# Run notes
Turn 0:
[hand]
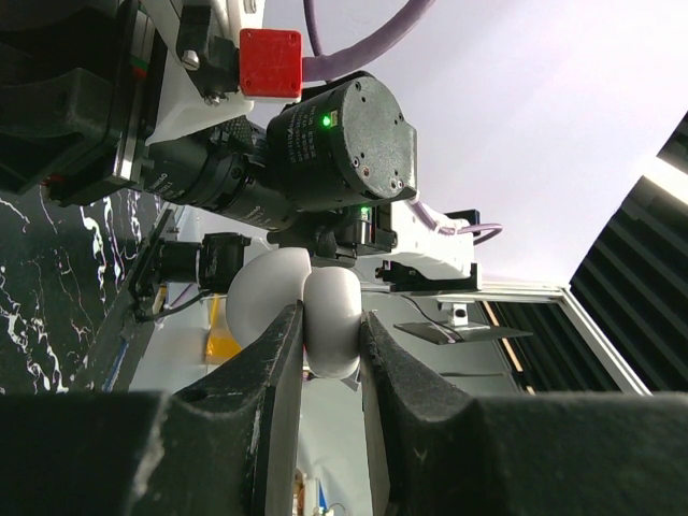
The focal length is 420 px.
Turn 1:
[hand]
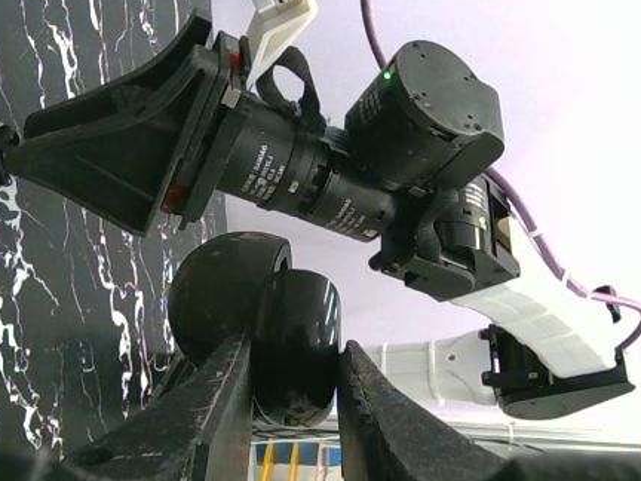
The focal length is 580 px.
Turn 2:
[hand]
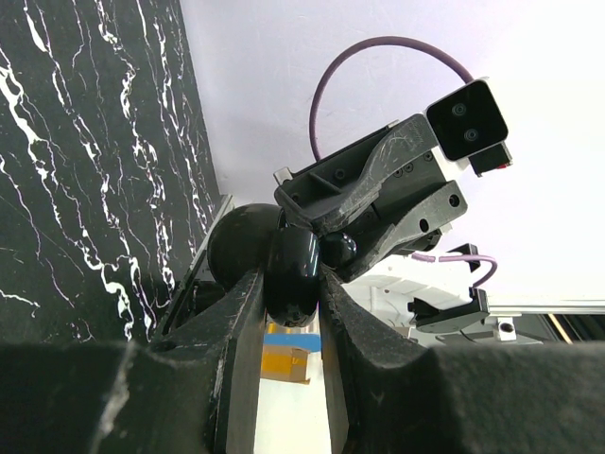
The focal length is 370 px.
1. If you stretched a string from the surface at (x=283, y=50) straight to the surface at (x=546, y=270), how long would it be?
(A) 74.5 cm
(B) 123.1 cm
A
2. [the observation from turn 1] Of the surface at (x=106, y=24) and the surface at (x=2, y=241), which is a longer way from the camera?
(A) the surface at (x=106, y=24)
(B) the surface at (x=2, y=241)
A
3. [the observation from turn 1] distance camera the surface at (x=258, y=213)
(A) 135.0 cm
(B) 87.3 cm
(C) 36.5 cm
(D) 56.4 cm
B
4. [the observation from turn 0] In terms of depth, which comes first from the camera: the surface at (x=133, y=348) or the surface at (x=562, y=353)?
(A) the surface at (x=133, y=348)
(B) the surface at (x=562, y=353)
A
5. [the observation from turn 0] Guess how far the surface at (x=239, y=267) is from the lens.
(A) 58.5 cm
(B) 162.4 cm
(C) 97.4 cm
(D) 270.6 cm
A
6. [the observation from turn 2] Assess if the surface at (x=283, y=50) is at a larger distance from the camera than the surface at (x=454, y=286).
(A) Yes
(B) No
A
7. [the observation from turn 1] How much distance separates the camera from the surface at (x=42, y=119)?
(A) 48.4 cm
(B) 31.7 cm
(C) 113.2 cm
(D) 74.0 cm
B
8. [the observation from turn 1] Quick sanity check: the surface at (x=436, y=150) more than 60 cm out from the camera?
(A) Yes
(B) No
B
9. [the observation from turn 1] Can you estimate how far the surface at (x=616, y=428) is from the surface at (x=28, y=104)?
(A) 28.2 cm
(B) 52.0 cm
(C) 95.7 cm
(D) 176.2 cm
C
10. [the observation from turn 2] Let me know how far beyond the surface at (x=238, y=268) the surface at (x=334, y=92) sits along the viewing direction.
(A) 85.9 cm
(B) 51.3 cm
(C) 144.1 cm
B
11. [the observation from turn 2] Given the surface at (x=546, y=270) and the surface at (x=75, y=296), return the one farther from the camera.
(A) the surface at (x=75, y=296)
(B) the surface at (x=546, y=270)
B
